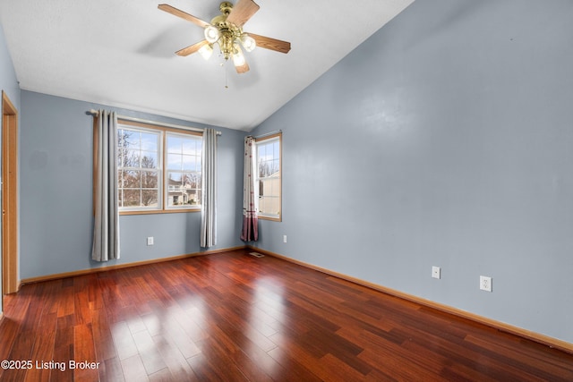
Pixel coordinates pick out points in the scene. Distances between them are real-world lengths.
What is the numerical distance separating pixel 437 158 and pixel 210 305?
2.72m

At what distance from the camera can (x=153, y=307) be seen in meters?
2.50

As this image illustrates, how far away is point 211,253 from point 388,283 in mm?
3061

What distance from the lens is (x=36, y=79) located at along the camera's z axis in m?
2.95

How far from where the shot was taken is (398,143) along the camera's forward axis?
2.83 metres

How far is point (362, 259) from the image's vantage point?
3160mm

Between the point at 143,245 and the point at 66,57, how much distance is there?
102 inches

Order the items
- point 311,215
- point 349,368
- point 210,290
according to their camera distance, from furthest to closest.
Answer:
point 311,215, point 210,290, point 349,368

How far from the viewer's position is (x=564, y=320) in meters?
1.89

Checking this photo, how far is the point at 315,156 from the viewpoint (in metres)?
3.77

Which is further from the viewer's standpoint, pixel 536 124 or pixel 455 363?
pixel 536 124

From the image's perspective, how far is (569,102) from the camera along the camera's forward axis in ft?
6.17

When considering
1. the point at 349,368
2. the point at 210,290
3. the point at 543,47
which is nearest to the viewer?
the point at 349,368

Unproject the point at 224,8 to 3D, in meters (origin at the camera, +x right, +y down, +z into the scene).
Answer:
(-0.58, -1.72, 2.37)

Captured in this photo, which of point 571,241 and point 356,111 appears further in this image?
point 356,111

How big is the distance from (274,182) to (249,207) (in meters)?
0.70

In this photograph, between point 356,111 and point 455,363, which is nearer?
point 455,363

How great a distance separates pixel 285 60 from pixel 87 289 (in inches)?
146

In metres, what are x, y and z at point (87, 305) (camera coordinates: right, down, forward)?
(-2.01, 1.15, 2.54)

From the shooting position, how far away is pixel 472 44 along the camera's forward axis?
2.34 m

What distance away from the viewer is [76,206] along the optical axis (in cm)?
340

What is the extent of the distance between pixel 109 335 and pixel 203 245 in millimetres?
2415

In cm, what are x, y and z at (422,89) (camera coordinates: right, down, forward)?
(143, -107, 266)
